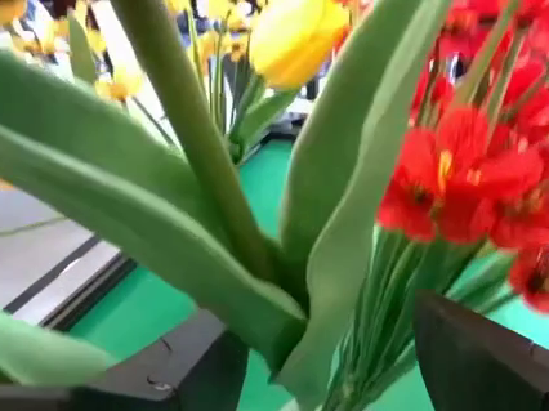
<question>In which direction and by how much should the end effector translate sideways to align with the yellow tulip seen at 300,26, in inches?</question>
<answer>Left: 0.3 in.</answer>
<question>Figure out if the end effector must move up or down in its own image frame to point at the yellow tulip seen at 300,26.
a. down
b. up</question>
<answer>b.</answer>
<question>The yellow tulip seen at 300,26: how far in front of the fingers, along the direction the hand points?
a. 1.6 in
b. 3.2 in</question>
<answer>b.</answer>
